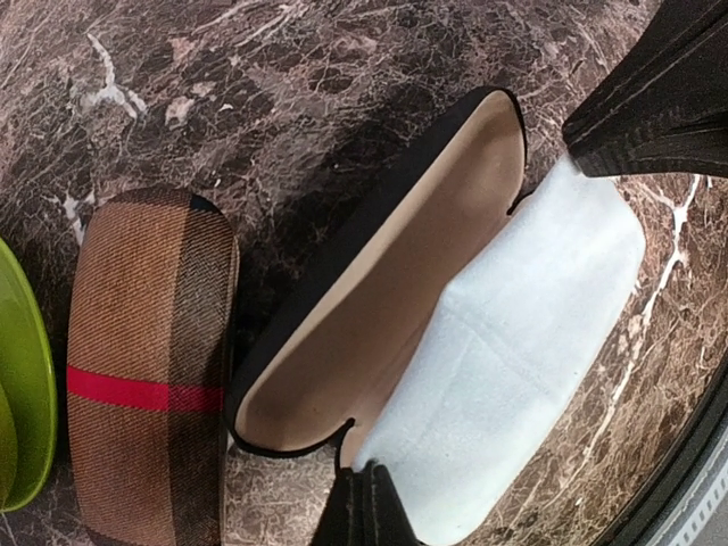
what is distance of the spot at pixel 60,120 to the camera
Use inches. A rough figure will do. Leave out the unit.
6
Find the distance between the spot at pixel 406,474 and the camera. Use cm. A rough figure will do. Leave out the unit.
9
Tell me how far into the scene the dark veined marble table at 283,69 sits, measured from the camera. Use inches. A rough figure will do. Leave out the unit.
6
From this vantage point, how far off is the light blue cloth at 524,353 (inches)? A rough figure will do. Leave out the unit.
4
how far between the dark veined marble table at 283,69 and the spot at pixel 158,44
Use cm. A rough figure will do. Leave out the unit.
7
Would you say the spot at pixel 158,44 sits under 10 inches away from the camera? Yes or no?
yes
